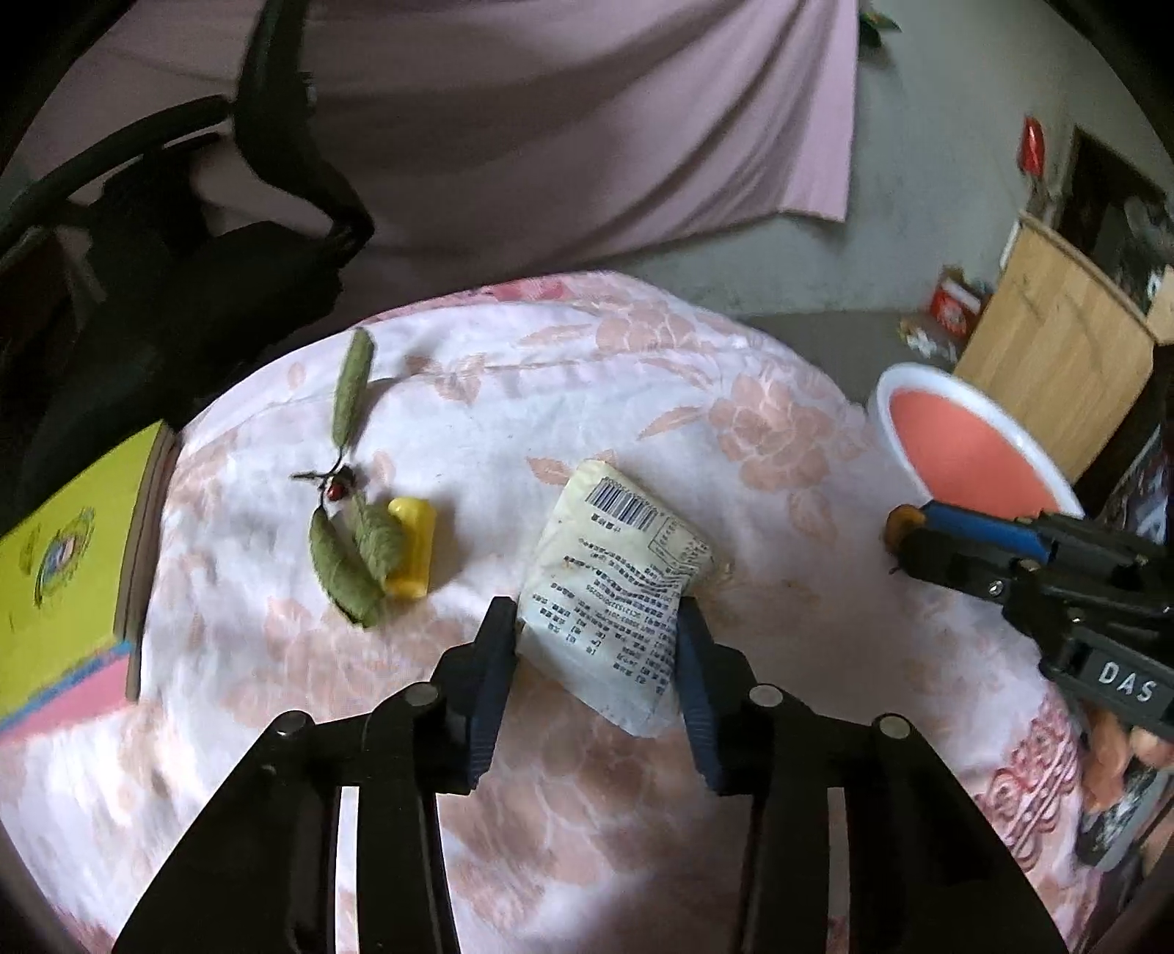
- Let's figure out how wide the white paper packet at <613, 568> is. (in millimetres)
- Around 40 millimetres.
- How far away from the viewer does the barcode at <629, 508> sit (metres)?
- Around 0.129 metres.
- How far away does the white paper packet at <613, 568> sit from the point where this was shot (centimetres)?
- Around 11.8 centimetres.
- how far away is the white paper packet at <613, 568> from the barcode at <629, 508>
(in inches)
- Around 0.8 inches.
